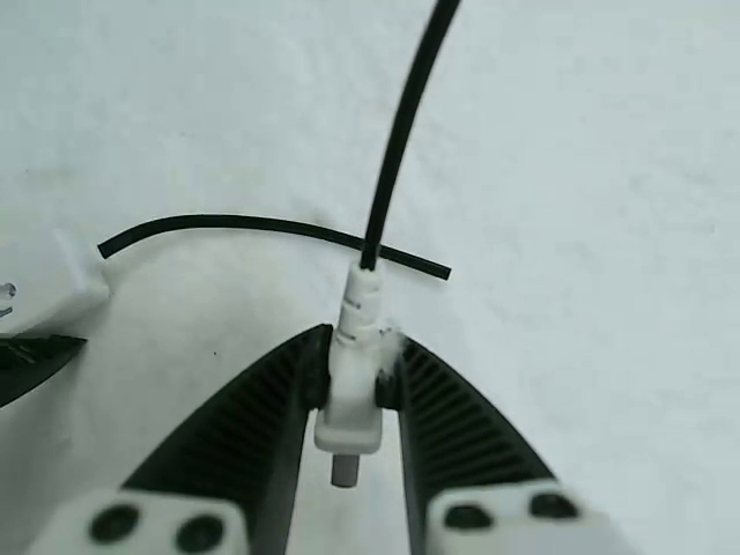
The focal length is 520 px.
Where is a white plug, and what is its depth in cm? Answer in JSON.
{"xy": [52, 282], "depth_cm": 19.0}
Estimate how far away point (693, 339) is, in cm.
17.6
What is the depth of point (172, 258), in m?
0.194
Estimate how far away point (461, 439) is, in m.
0.095
